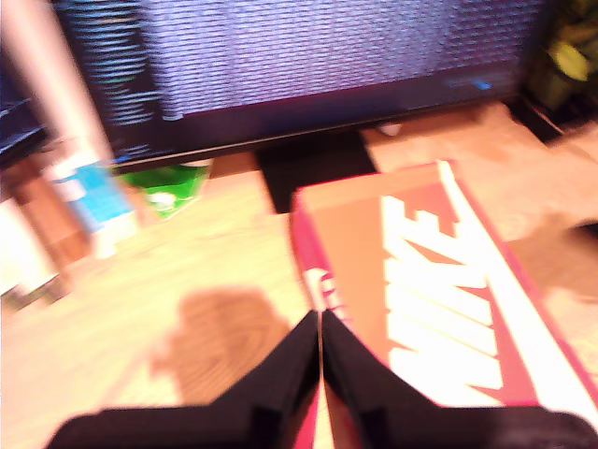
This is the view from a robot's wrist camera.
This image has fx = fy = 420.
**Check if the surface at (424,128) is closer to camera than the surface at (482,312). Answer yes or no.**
no

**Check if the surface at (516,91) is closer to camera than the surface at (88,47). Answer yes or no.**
no

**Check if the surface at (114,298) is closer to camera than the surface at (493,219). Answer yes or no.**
yes

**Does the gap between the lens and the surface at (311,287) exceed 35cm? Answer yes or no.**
yes

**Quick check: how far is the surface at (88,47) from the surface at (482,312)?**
45.0cm

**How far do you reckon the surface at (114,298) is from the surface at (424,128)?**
55.2cm

